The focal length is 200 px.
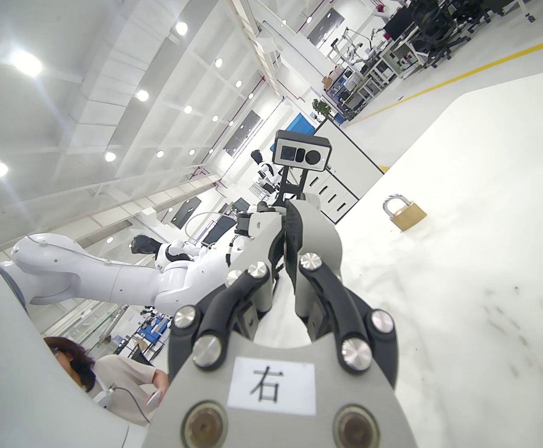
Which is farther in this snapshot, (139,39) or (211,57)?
(211,57)

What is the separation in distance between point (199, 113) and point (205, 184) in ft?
6.11

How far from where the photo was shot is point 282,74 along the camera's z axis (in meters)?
5.37

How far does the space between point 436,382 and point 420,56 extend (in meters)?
4.93

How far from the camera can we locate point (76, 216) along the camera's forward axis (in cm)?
372.1

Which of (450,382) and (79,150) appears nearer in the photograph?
(450,382)

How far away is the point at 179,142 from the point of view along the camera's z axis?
493.4 centimetres

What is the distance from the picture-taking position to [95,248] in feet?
13.19

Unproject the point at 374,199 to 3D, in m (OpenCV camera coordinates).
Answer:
(0.240, -0.029, 0.487)

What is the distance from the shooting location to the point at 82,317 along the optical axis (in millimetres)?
3988

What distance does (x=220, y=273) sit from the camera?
0.37 m

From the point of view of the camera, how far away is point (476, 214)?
0.24 m

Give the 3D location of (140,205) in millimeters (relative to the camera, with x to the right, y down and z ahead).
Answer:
(-3194, -157, 4796)

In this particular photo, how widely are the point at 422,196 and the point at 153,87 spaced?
4207mm

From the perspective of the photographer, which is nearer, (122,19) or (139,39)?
(122,19)

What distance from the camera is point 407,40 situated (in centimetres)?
332.7

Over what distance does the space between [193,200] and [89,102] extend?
3.23 metres
